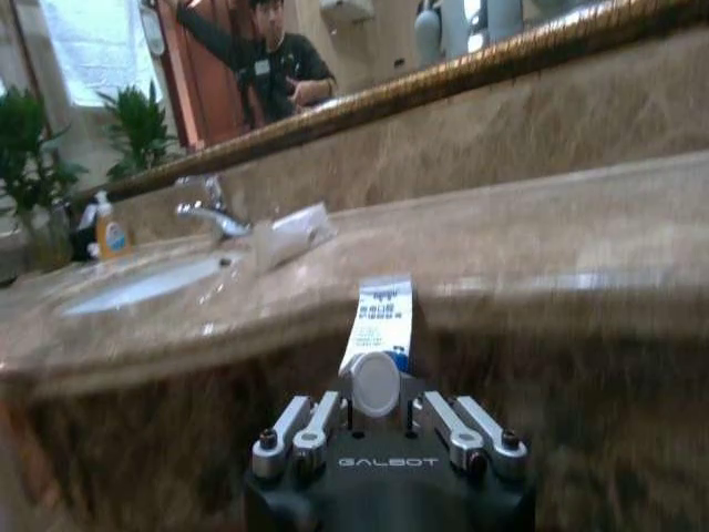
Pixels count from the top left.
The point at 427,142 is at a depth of 67.9 cm.
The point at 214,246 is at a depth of 89.5 cm.
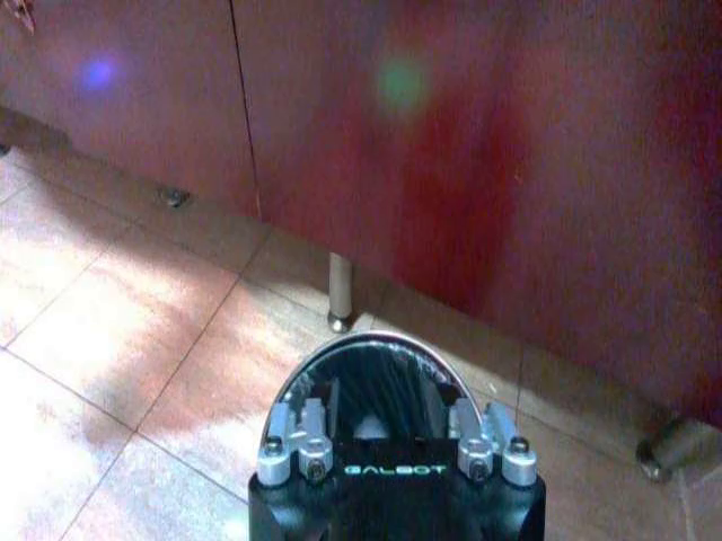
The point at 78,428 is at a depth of 60.8 cm.
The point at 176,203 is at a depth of 91.0 cm.
